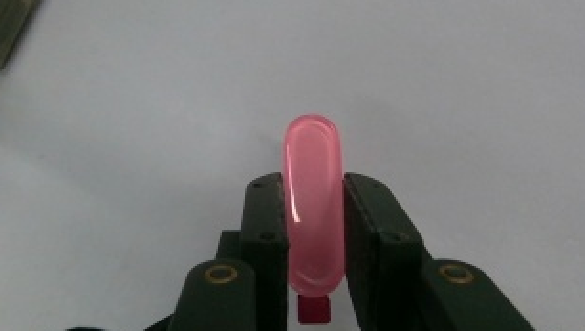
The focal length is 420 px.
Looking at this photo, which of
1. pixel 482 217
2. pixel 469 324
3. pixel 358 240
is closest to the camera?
pixel 469 324

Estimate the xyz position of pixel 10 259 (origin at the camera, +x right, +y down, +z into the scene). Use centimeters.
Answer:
(-9.8, 3.3, 13.9)

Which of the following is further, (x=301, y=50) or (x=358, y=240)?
(x=301, y=50)

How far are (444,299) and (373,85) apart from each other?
9.0cm

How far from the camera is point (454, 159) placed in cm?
13.7

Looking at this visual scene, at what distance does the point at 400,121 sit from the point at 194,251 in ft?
0.27

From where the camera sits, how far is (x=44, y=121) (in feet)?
0.47

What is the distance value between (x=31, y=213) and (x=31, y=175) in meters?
0.01

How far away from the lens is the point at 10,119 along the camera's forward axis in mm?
144

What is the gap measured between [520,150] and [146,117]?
0.12 metres

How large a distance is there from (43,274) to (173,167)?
0.192 ft

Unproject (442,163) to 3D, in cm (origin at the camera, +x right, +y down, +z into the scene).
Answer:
(4.9, 0.0, 13.7)

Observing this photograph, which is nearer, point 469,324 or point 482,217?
point 469,324

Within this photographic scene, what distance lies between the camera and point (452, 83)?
14.0 cm

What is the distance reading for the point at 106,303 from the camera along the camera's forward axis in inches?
5.37

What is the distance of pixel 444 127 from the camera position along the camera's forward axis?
0.14m

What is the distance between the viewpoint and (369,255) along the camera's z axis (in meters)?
0.08

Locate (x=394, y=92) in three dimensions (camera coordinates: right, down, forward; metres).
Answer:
(0.034, -0.024, 0.140)

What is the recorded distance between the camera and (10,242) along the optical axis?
0.14m

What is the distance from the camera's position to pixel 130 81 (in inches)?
5.67

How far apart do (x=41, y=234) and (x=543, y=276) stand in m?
0.17

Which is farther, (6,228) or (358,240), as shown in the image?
(6,228)

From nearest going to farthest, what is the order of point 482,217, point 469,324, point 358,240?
point 469,324 → point 358,240 → point 482,217
